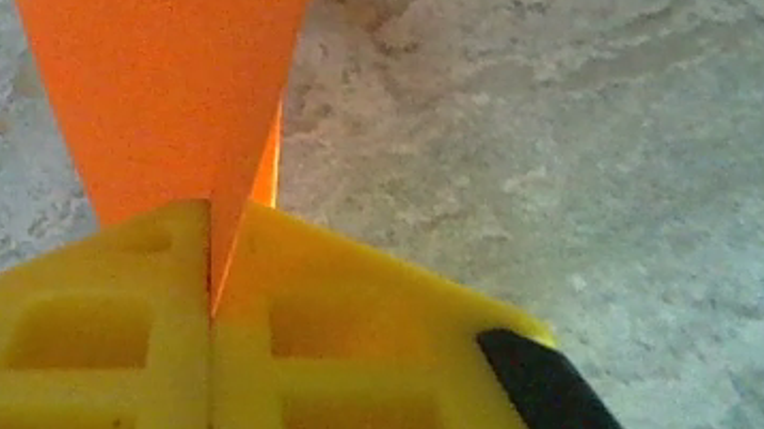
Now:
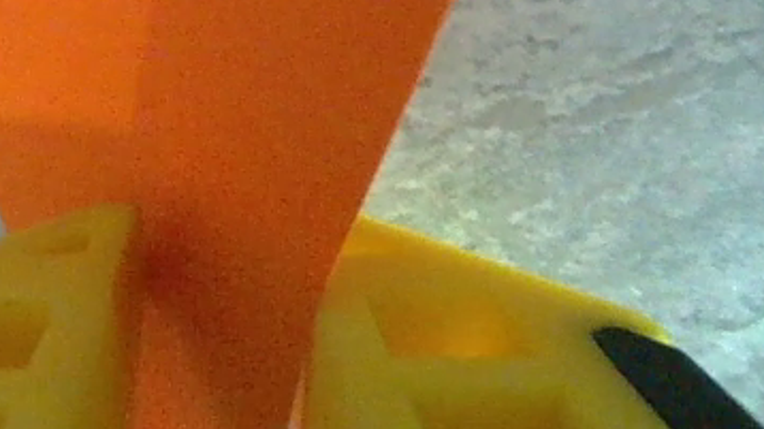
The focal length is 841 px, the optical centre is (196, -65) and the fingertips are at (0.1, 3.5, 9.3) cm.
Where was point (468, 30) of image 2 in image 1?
out of view
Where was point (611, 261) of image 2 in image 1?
[611, 234]
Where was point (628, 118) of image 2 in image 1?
[624, 83]
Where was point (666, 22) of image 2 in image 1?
out of view
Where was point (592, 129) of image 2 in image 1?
[585, 94]
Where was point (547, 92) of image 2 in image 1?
[536, 57]
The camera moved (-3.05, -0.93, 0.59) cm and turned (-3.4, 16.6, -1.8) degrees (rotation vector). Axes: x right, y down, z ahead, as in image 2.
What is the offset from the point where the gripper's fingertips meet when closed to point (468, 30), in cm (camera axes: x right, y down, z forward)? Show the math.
Match in image 1: out of view, so can't triangulate
Depth by eye ≈ 9.6 cm
Right of the camera = (x - centre x) * depth / focal length = (468 - 196) * 9.6 / 841 = 3.1 cm
Down from the camera = (y - centre y) * depth / focal length = (30 - (-65)) * 9.6 / 841 = 1.1 cm
From the fingertips = (right, down, depth) - fingertips = (3.1, 1.1, 9.6) - (0.1, 3.5, 9.3) = (3.0, -2.4, 0.3) cm
Between the fingers? no
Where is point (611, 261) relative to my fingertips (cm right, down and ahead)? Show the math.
Match in image 1: (611, 234)
Lens distortion: small
Without the rotation = (611, 234) rotated by (3.4, -16.6, 1.8) degrees = (327, 163)
Parallax in x = 327 - 611 = -284 px
Pixels from centre = 327 - 196 = 131 px
Depth = (focal length * move right - pixels from centre * move ahead) / parallax = (841 * (-3.05) - 131 * 0.59) / (-284) = (-2565.05 - 77.29) / (-284) = -2642.34 / (-284) = 9.3 cm
Right of the camera = (x - centre x) * depth / focal length = (611 - 196) * 9.3 / 841 = 4.6 cm
Down from the camera = (y - centre y) * depth / focal length = (261 - (-65)) * 9.3 / 841 = 3.6 cm
From the fingertips = (right, down, depth) - fingertips = (4.6, 3.6, 9.3) - (0.1, 3.5, 9.3) = (4.5, 0.1, 0.0) cm
Between the fingers? maybe
